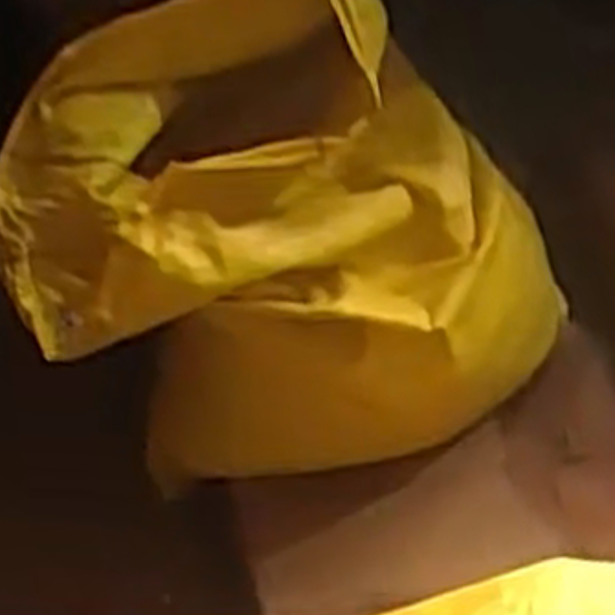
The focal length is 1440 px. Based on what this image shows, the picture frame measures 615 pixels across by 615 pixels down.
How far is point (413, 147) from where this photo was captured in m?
1.015

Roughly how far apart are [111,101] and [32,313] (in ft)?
0.505

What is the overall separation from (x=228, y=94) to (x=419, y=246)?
0.550ft

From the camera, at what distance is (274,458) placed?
3.552ft

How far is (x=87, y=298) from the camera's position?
977 mm

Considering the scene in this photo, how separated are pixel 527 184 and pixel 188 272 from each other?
1.086ft

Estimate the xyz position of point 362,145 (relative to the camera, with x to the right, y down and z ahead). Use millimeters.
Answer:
(38, -109, 996)

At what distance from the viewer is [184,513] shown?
112.7cm

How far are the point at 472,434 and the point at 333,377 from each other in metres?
0.160

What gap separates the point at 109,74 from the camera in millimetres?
994

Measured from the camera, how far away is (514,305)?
1.018m

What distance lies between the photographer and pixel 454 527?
1075 millimetres

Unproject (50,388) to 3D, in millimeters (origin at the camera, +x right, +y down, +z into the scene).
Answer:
(-207, 65, 1165)

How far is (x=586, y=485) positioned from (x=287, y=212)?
30.8 centimetres

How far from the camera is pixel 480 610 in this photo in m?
0.647

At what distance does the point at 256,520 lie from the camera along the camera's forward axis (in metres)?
1.083

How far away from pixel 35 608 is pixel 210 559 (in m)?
0.149

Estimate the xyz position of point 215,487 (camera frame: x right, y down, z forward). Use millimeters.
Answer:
(-71, 139, 1108)
